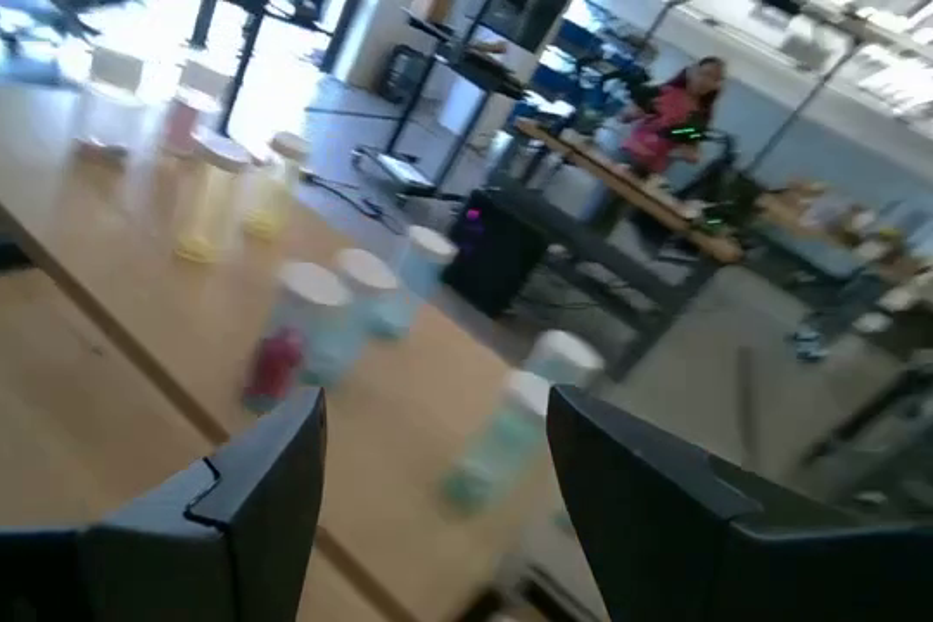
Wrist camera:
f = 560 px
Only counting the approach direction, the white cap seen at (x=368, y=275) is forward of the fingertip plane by 12.7 cm.
